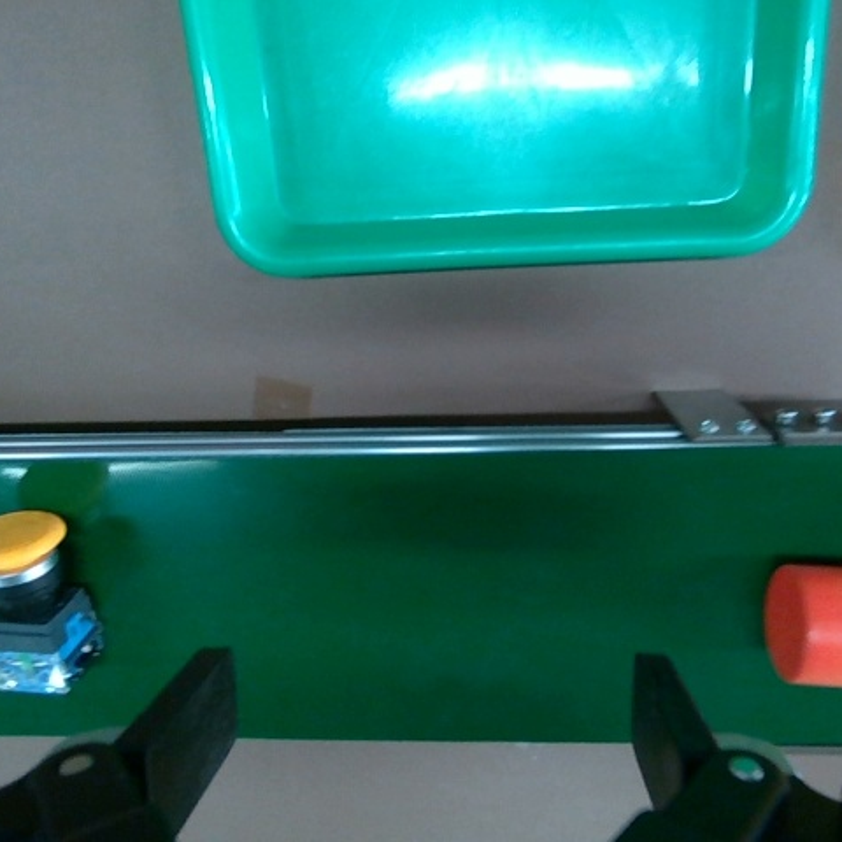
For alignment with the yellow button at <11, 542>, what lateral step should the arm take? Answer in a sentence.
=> The horizontal offset in the image from the tool tip to the yellow button at <11, 542> is 184 mm to the left.
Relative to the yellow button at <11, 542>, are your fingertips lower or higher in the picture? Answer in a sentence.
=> In the picture, the fingertips appear lower than the yellow button at <11, 542>.
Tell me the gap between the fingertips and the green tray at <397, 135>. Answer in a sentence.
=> The distance from the fingertips to the green tray at <397, 135> is 236 mm.
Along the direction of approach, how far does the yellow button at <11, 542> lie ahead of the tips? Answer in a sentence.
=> The yellow button at <11, 542> lies ahead of the gripper tips, along the gripper axis, by 117 mm.
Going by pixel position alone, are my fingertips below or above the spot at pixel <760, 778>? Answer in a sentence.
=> In the shot, the fingertips are above the spot at pixel <760, 778>.
